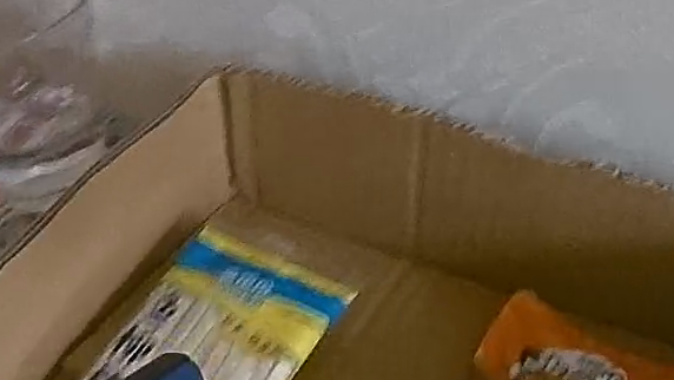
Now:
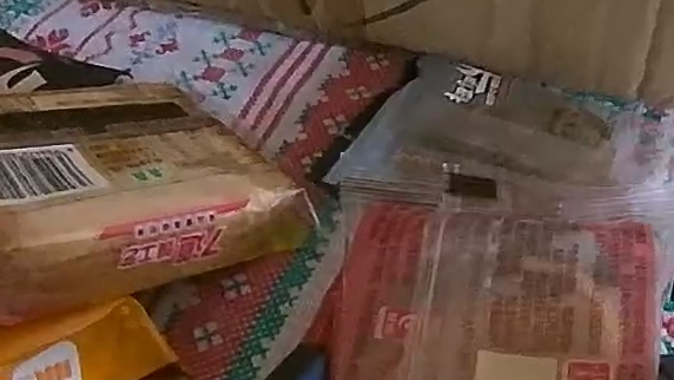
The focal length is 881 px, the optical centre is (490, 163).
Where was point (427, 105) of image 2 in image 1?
out of view
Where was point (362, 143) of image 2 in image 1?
out of view
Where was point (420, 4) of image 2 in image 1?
out of view
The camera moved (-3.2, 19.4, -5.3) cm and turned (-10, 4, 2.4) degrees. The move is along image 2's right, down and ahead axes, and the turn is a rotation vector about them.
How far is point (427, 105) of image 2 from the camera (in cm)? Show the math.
Same point in image 1: out of view, so can't triangulate
Depth ≈ 22.0 cm
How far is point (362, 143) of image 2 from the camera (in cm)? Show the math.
Same point in image 1: out of view, so can't triangulate
Depth ≈ 22.0 cm
